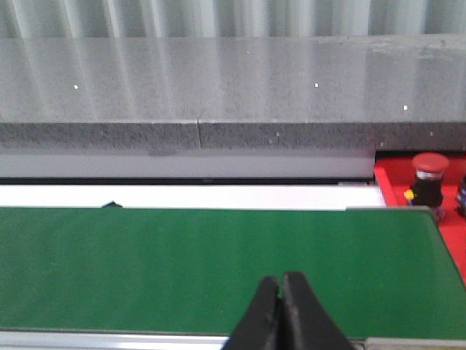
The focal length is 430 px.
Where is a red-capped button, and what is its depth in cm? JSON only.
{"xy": [431, 162], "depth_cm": 44.9}
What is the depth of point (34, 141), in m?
0.56
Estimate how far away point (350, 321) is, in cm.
27.2
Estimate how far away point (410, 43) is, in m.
0.93
